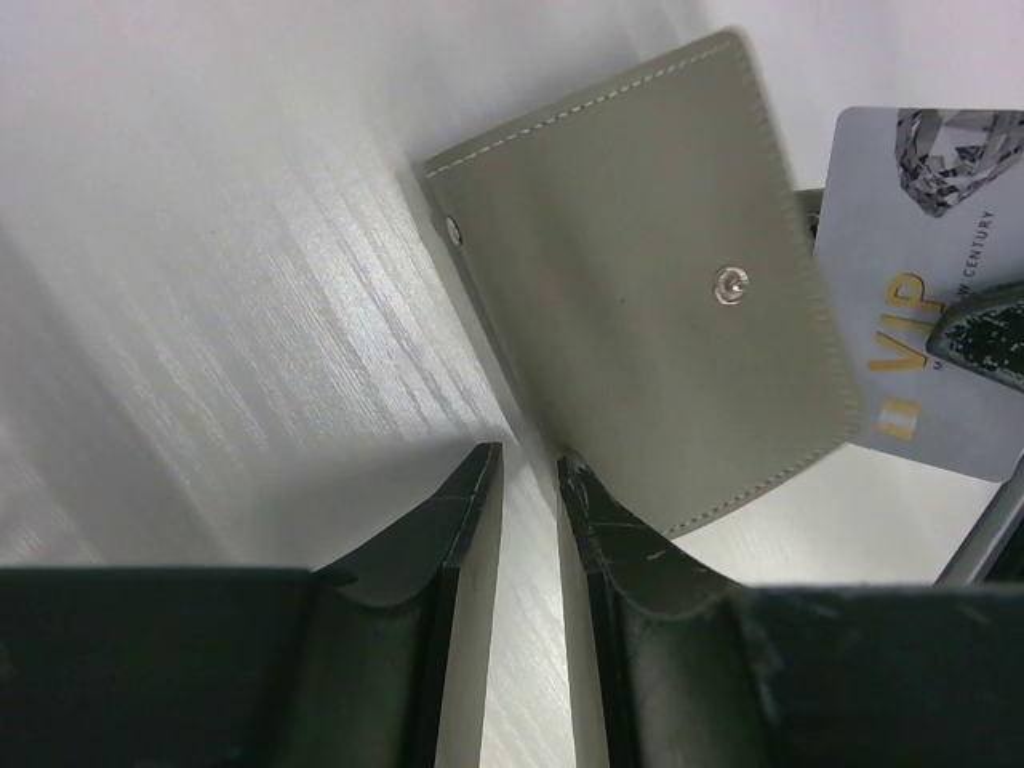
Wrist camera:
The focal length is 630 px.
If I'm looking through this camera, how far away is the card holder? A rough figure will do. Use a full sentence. From the viewpoint of this photo, the card holder is 0.14 m away.
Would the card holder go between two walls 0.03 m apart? No
